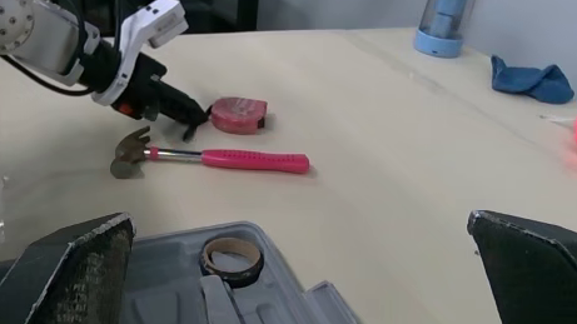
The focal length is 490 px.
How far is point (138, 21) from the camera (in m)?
0.451
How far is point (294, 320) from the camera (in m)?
0.303
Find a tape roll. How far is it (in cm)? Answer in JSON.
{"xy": [234, 245], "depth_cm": 34.9}
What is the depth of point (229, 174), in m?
0.454
